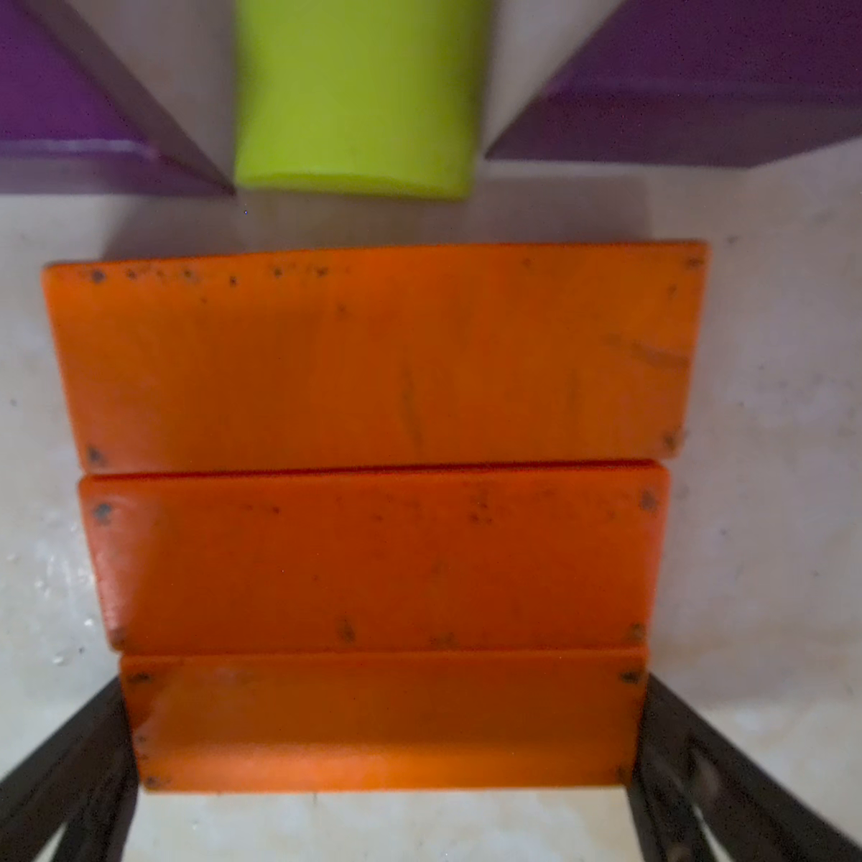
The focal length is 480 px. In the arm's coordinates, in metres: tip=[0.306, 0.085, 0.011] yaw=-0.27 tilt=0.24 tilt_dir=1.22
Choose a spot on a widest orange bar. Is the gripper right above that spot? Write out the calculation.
Widest orange bar: pixel (372, 358)
Where the gripper would land: (372, 701)
Offset right in the image: about -0.001 m
Offset up in the image: about 0.064 m
Image right, in the arm's axes = (cos(yaw), sin(yaw)) = (cos(-0.27), sin(-0.27)) = (0.964, -0.267)
Image up, in the arm's axes = (-sin(yaw), cos(yaw)) = (0.267, 0.964)
Move = offset right * image right + offset up * image up = -0.001 * (0.964, -0.267) + 0.064 * (0.267, 0.964) = (0.016, 0.062) m
New position = tip + move = (0.306, 0.085) + (0.016, 0.062) = (0.322, 0.147) m
Distance to move = sqrt(0.016^2 + 0.062^2) = 0.064 m
Lined up (within 0.02 m)? 0.064 >= 0.02, so no
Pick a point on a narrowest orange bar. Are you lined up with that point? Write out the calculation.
Narrowest orange bar: pixel (379, 720)
Where the gripper would land: (372, 701)
Offset right in the image: about 0.001 m
Offset up in the image: about 0.005 m (measured in the arm's xy plane; from this camera angle, the point appears below the landing spot)
Image right, in the arm's axes = (cos(yaw), sin(yaw)) = (cos(-0.27), sin(-0.27)) = (0.964, -0.267)
Image up, in the arm's axes = (-sin(yaw), cos(yaw)) = (0.267, 0.964)
Move = offset right * image right + offset up * image up = 0.001 * (0.964, -0.267) + 0.005 * (0.267, 0.964) = (0.002, 0.005) m
New position = tip + move = (0.306, 0.085) + (0.002, 0.005) = (0.308, 0.090) m
Distance to move = sqrt(0.002^2 + 0.005^2) = 0.005 m
Lined up (within 0.02 m)? 0.005 < 0.02, so yes
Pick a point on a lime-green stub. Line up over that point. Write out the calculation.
Lime-green stub: pixel (353, 97)
Where the gripper would land: (372, 701)
Offset right in the image: about -0.003 m
Offset up in the image: about 0.094 m
Image right, in the arm's axes = (cos(yaw), sin(yaw)) = (cos(-0.27), sin(-0.27)) = (0.964, -0.267)
Image up, in the arm's axes = (-sin(yaw), cos(yaw)) = (0.267, 0.964)
Move = offset right * image right + offset up * image up = -0.003 * (0.964, -0.267) + 0.094 * (0.267, 0.964) = (0.022, 0.091) m
New position = tip + move = (0.306, 0.085) + (0.022, 0.091) = (0.328, 0.176) m
Distance to move = sqrt(0.022^2 + 0.091^2) = 0.094 m
Lined up already (within 0.02 m)? 0.094 >= 0.02, so no
